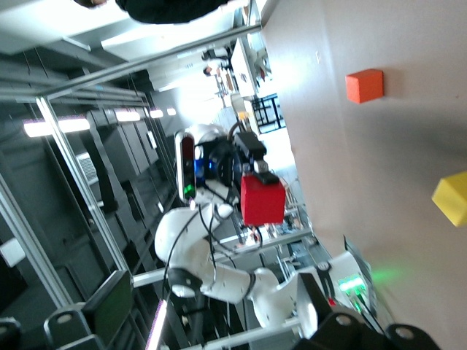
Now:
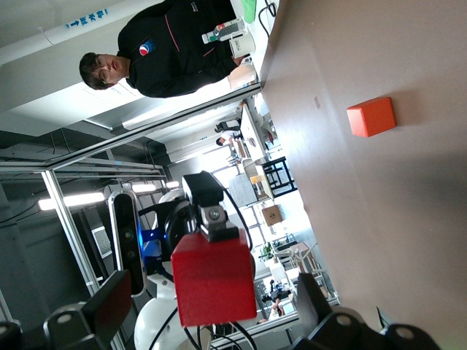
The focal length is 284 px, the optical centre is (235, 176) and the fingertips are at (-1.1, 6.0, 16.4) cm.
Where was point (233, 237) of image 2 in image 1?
[276, 183]
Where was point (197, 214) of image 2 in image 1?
[249, 162]
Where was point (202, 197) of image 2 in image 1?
[254, 153]
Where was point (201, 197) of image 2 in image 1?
[254, 153]
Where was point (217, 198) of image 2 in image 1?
[262, 154]
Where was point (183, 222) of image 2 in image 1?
[228, 160]
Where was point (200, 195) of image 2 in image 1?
[253, 152]
